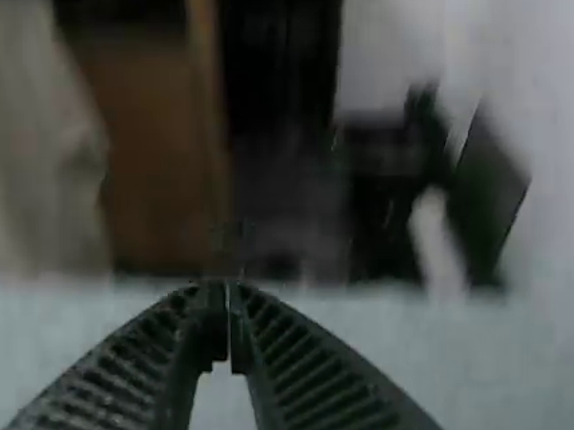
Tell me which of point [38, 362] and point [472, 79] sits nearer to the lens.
point [38, 362]
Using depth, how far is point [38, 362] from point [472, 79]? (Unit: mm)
908
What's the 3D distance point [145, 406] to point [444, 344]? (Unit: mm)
376
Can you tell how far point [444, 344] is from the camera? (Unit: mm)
437
